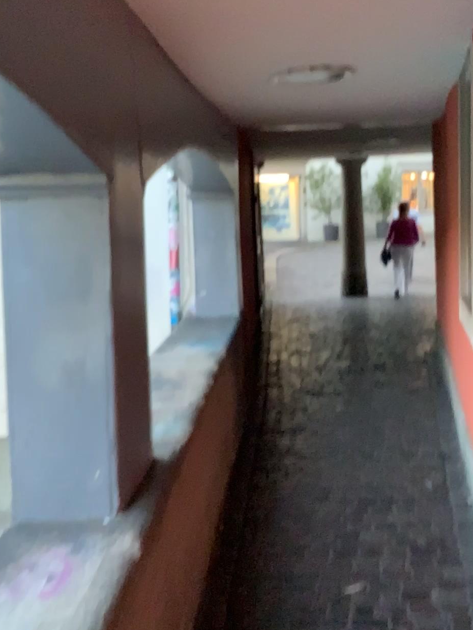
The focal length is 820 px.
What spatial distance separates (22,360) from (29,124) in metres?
0.67

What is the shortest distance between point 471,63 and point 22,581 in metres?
2.22

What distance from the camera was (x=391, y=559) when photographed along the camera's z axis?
10.1 ft

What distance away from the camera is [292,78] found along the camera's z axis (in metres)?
3.71

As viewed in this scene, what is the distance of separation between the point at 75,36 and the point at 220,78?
6.43ft

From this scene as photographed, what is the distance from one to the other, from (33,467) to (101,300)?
47 centimetres

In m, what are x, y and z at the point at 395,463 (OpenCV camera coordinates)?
(0.81, 0.76, 4.17)

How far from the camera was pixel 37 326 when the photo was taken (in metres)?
2.10

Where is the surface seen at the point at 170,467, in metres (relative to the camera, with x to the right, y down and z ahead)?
(-0.20, 0.46, 2.52)

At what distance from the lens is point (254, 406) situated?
4954mm

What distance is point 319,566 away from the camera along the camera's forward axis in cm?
304

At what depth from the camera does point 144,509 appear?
85.0 inches

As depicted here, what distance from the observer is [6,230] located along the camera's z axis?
2.03 metres

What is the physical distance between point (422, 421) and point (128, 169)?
323cm

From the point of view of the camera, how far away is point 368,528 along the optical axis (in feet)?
11.0

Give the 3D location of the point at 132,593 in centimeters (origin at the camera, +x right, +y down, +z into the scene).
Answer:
(-23, 62, 185)

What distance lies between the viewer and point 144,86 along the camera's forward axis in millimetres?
2499
